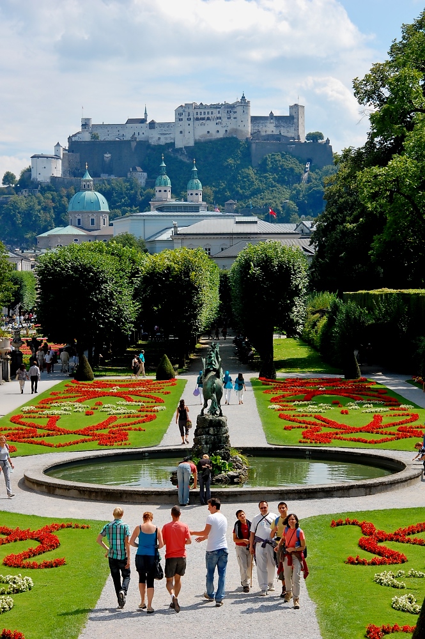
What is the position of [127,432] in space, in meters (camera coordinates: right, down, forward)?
(-2.52, 3.35, 27.05)

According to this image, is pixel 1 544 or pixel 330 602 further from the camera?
pixel 1 544

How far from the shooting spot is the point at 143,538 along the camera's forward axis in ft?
38.4

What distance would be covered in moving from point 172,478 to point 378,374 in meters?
25.4

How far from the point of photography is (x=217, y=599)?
467 inches

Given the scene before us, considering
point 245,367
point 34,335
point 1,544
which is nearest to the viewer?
point 1,544

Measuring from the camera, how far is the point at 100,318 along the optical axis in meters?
47.2

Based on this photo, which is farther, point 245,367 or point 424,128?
point 245,367

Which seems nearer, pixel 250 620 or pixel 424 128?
pixel 250 620

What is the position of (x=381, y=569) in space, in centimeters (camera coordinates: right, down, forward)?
(247, 364, 1331)

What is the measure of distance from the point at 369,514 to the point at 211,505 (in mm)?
5348

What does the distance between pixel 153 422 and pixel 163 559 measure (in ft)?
50.7

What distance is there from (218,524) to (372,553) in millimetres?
3457

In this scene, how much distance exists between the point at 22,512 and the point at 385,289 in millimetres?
34258

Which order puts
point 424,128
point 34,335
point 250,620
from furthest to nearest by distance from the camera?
point 34,335
point 424,128
point 250,620

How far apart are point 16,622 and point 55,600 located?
88 cm

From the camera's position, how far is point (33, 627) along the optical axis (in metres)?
11.0

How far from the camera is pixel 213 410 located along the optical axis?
67.6 feet

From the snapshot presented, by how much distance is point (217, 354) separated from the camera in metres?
22.4

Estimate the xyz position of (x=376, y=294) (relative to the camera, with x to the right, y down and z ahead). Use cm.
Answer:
(835, -126, 4653)

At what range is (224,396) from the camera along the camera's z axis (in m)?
36.6

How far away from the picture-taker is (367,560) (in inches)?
536

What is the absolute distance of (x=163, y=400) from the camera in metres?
35.3
